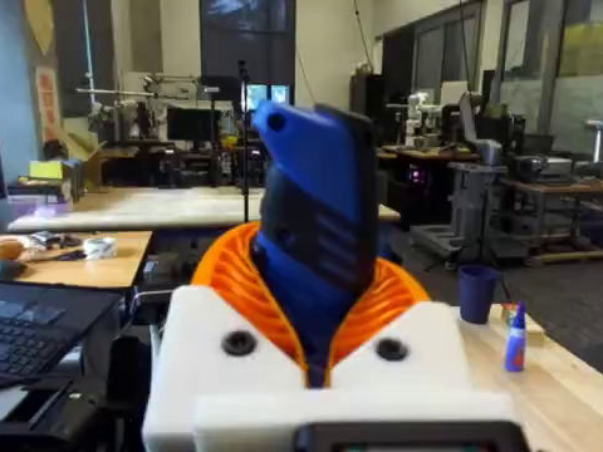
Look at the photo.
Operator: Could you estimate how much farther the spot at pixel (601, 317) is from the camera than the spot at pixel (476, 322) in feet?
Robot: 6.5 feet
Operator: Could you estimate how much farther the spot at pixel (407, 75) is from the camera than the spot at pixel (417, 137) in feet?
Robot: 3.1 feet
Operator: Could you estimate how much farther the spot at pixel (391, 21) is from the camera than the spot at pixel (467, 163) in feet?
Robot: 7.2 feet
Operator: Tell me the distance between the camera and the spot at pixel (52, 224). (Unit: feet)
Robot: 6.4 feet
